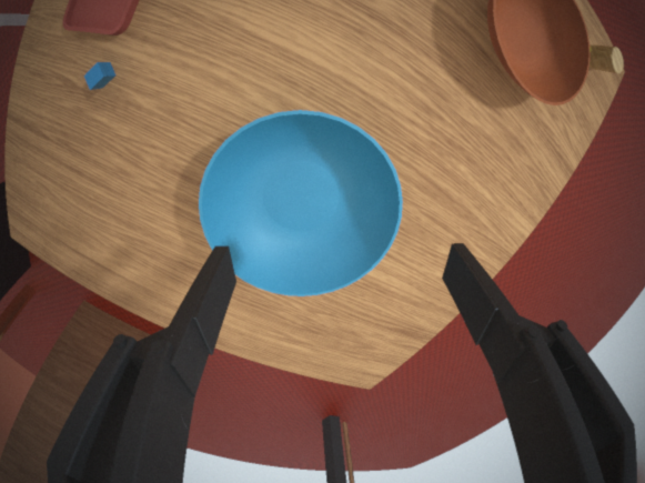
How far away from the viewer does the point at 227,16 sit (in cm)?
18.0

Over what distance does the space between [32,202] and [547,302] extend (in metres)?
2.54

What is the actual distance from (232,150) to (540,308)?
2.25 metres

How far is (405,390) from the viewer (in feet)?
6.34

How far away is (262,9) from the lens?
0.591 ft

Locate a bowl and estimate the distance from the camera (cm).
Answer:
(301, 202), 27.9 cm

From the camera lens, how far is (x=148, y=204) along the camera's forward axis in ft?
0.89

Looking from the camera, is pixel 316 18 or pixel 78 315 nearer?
pixel 316 18

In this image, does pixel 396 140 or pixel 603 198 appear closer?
pixel 396 140

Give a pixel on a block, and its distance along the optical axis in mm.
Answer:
(99, 76), 171 mm

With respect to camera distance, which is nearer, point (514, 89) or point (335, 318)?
point (514, 89)

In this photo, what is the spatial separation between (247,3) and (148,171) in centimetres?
19.6

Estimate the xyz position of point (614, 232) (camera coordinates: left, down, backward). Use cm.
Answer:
(-224.6, -6.3, -127.5)

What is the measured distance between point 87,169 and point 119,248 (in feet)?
0.36

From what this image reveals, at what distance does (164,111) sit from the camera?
22.0 cm

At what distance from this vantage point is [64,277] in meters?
1.17

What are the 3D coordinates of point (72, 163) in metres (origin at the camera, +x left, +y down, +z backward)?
(0.304, -0.093, -0.230)

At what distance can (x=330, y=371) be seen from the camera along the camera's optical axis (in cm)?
45.0

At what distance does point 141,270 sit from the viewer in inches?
12.42
